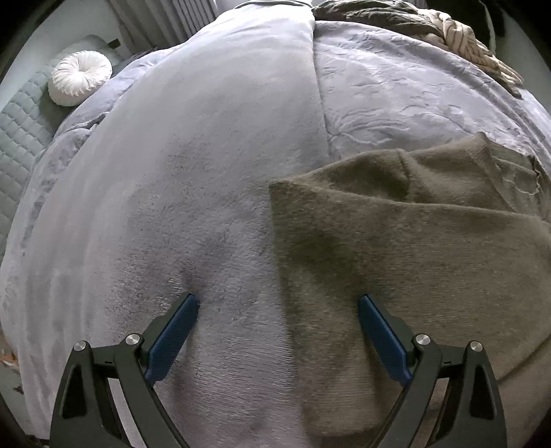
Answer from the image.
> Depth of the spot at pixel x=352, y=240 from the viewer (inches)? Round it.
The spot at pixel x=352, y=240 lies at roughly 5 inches from the camera.
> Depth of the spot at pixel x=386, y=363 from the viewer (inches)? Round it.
The spot at pixel x=386, y=363 lies at roughly 3 inches from the camera.
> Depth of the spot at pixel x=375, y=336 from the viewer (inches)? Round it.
The spot at pixel x=375, y=336 lies at roughly 3 inches from the camera.
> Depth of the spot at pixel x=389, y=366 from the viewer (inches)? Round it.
The spot at pixel x=389, y=366 lies at roughly 3 inches from the camera.
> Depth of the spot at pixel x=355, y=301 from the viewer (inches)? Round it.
The spot at pixel x=355, y=301 lies at roughly 4 inches from the camera.
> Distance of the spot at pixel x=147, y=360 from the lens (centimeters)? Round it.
The spot at pixel x=147, y=360 is at a depth of 6 centimeters.
